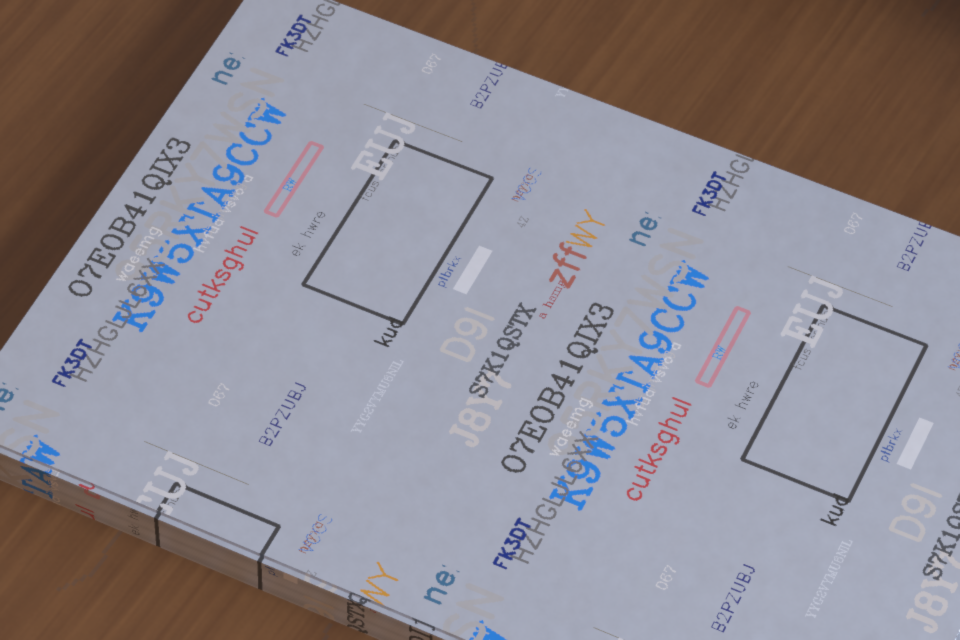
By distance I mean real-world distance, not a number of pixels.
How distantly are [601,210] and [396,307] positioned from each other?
4.5 centimetres

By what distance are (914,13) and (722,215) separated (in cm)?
7.4

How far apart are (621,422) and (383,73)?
0.092 m

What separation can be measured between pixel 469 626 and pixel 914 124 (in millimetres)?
150

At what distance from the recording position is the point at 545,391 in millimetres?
656

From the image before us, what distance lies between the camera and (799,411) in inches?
25.78

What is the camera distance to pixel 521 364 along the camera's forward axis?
0.659 m

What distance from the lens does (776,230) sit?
0.679 metres

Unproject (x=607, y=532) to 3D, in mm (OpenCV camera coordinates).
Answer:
(22, 37, 638)

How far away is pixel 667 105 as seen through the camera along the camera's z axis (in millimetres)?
710

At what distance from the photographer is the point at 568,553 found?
0.635m

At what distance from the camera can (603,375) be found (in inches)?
25.92

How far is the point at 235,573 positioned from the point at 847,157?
150 mm

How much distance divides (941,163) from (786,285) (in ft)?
0.168

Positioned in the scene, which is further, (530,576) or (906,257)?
(906,257)

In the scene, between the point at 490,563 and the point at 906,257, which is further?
the point at 906,257

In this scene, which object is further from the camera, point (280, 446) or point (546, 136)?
point (546, 136)

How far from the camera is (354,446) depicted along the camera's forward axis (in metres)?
0.648

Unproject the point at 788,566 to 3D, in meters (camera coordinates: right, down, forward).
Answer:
(0.054, 0.043, 0.635)

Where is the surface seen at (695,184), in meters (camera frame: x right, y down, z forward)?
(0.040, -0.025, 0.686)

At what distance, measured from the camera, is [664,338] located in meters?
0.664
